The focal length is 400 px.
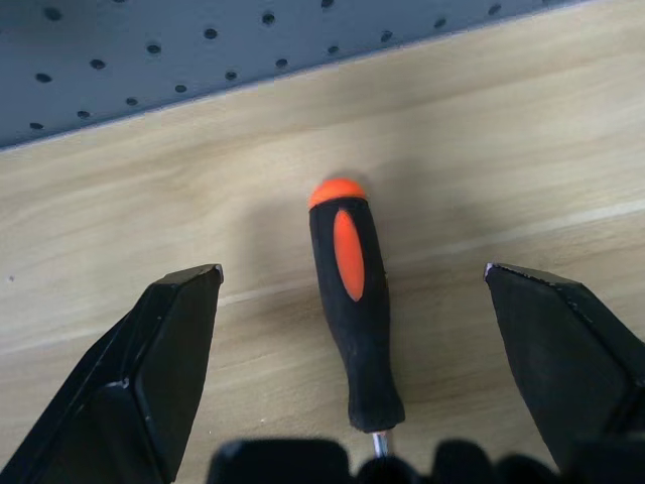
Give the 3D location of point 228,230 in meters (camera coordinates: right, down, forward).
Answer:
(-0.039, -0.006, 0.167)

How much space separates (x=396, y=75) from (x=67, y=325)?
182 mm

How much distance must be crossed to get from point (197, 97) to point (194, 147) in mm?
26

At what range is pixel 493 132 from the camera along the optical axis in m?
0.166

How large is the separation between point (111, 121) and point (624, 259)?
23.0 centimetres

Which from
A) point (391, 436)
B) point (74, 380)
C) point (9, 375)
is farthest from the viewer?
point (9, 375)

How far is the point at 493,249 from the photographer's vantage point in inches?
5.94

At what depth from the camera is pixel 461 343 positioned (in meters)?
0.141

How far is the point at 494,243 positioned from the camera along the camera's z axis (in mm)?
151

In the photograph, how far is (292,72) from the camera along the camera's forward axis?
0.187 m

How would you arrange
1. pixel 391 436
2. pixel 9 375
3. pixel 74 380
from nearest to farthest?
pixel 74 380 < pixel 391 436 < pixel 9 375

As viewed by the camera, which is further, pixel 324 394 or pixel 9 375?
pixel 9 375

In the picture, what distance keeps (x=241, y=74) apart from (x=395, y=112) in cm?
7.3

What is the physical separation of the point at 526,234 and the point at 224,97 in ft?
0.484

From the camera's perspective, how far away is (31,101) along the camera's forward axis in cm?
17.4

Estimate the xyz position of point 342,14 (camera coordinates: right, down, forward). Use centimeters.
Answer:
(0.8, -9.6, 16.3)

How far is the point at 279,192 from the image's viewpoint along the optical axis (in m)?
0.170

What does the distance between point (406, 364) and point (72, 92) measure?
18.3cm

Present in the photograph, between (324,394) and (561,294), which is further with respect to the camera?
(324,394)

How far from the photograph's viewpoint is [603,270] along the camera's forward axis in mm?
144

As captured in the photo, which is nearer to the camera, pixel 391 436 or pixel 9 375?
pixel 391 436

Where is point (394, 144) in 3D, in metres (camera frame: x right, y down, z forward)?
(0.031, -0.043, 0.170)

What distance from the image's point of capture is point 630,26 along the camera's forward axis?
0.173 metres
